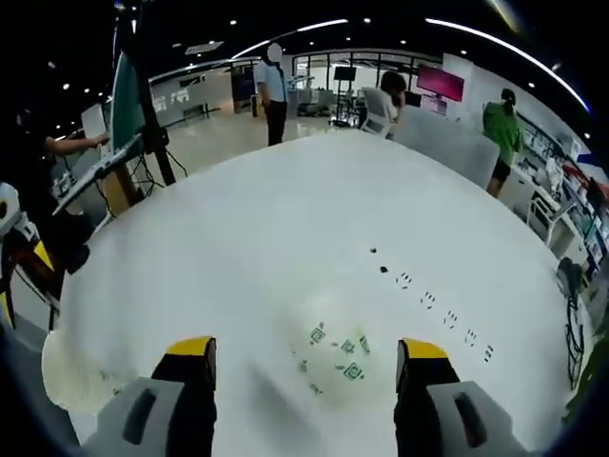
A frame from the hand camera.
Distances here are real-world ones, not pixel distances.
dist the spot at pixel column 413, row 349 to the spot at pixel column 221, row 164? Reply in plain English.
Measured point to point, the spot at pixel column 413, row 349 and the spot at pixel column 221, row 164 are 588 mm apart.
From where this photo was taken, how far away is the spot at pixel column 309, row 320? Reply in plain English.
The spot at pixel column 309, row 320 has a depth from the camera of 142 mm.
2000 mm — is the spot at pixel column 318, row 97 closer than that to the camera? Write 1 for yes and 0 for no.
0
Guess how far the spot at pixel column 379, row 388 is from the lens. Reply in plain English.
The distance from the camera to the spot at pixel column 379, row 388 is 150 mm.
